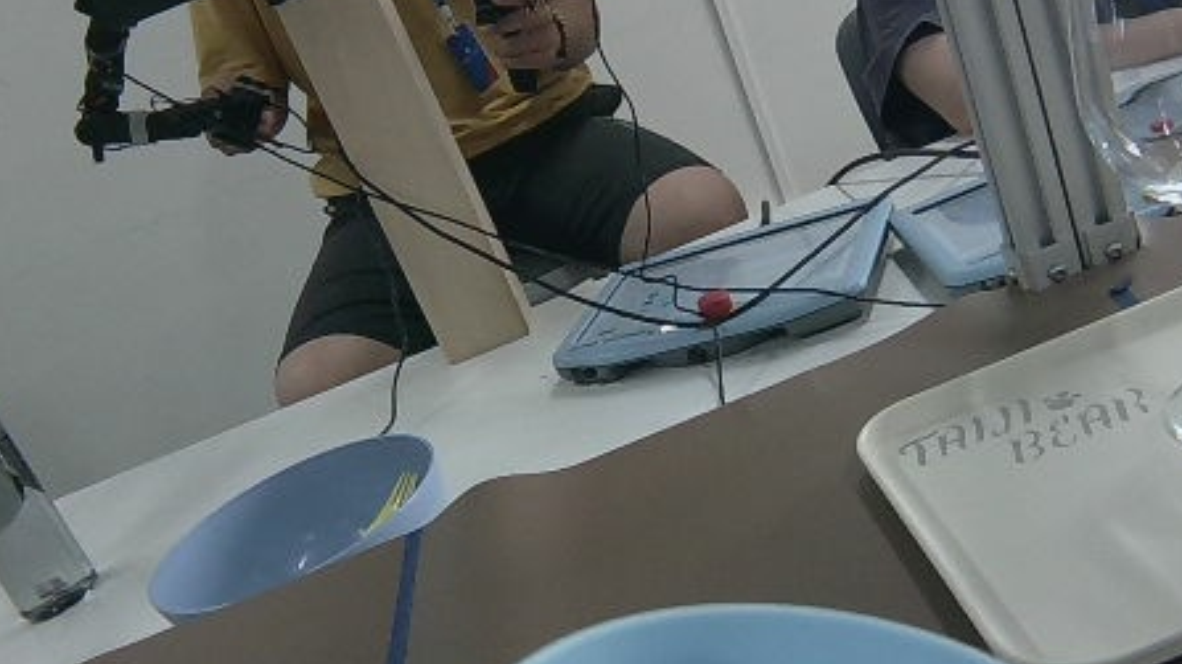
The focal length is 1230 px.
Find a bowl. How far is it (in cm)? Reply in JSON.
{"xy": [305, 519], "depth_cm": 86.6}
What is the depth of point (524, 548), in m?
0.63
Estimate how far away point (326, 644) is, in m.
0.61
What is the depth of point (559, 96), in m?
1.66
